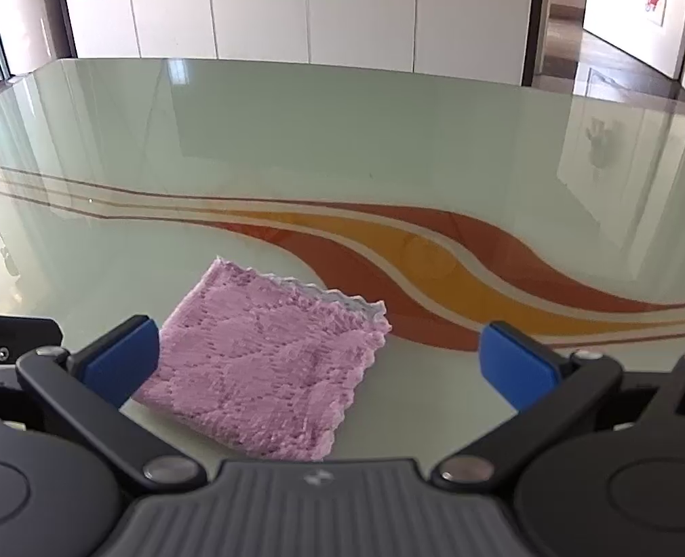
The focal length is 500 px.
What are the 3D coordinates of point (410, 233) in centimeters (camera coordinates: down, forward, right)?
(-3.3, 36.7, 5.0)

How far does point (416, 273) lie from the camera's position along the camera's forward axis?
0.338 m

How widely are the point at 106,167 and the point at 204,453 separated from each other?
1.048 feet

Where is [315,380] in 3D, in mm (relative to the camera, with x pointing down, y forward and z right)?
(52, 253, -13)

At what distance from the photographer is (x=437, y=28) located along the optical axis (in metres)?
1.507

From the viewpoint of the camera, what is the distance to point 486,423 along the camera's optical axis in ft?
0.836

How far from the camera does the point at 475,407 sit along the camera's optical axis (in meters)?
0.262

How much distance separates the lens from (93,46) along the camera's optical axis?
1.874m

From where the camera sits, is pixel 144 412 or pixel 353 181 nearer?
pixel 144 412

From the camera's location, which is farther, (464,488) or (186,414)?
(186,414)

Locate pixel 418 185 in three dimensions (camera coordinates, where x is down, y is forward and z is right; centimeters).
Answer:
(-7.7, 41.2, 6.4)

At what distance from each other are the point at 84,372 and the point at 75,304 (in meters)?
0.260

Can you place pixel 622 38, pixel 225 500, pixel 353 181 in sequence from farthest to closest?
pixel 622 38
pixel 353 181
pixel 225 500

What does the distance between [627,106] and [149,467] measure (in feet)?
2.146

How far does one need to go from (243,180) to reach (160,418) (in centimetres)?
23.2

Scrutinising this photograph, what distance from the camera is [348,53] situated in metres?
1.654

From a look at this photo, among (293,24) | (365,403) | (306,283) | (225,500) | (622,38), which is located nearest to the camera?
(225,500)

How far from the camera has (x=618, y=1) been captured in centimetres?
210.5

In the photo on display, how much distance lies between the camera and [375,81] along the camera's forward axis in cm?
57.1

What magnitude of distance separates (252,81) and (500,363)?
55.1cm

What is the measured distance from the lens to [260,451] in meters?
0.225

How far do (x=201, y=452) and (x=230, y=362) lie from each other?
51 millimetres

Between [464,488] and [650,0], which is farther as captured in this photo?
[650,0]
